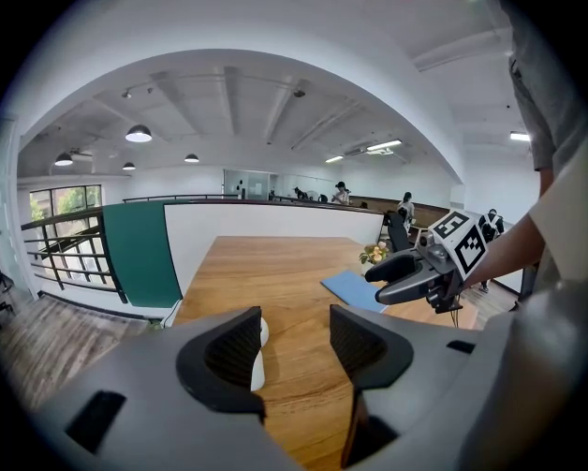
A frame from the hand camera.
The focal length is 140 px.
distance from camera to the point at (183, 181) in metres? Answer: 4.70
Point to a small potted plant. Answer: (374, 253)
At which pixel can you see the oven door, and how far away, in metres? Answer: Not visible.
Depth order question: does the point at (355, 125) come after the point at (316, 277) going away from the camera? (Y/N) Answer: Y.
